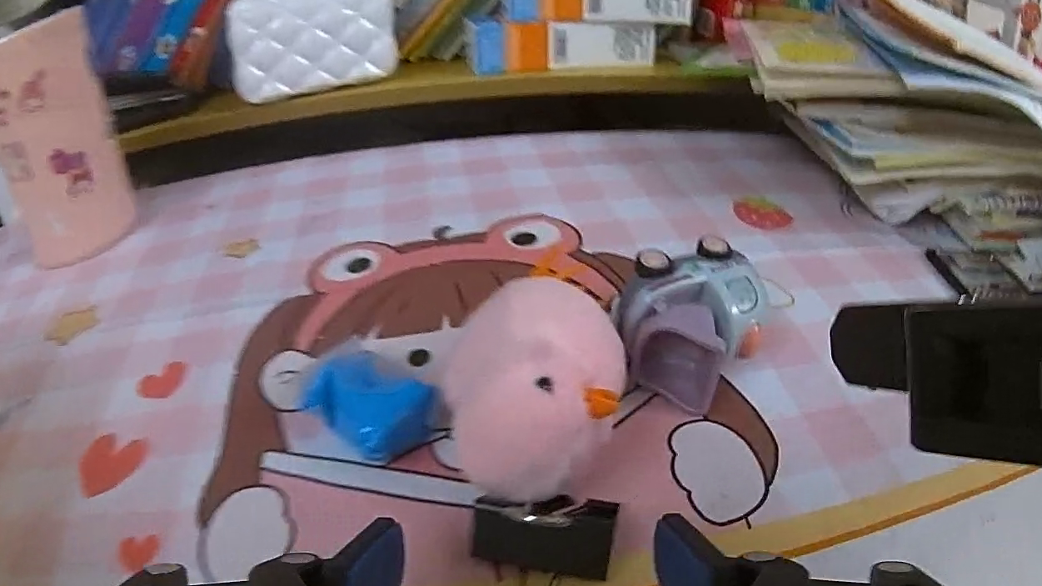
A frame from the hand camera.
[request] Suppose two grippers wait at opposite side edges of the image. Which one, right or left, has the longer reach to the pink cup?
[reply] right
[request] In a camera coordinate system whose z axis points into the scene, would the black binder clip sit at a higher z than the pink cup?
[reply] no
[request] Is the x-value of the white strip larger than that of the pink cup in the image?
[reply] yes
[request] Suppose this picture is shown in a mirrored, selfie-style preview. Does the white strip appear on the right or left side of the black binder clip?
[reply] right
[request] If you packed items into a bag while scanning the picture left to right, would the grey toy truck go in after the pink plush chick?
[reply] yes
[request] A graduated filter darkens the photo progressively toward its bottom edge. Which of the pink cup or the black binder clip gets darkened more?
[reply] the black binder clip
